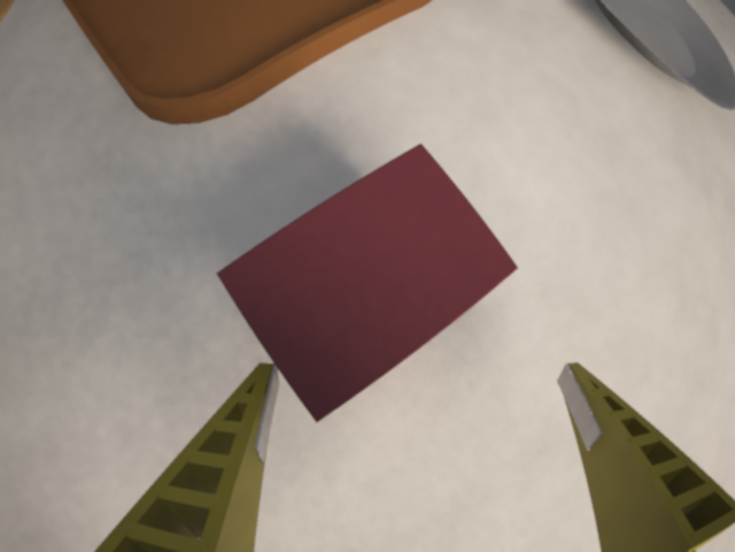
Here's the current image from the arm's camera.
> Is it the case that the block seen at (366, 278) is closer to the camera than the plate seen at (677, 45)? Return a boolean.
True
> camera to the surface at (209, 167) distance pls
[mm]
125 mm, roughly.
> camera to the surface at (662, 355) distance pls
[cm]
About 12.8 cm from the camera.
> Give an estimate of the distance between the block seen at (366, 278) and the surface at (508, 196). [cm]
I'd say 8.4 cm.
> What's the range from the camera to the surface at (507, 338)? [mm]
The surface at (507, 338) sits about 123 mm away.
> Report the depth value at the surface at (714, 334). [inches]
The depth is 5.3 in.
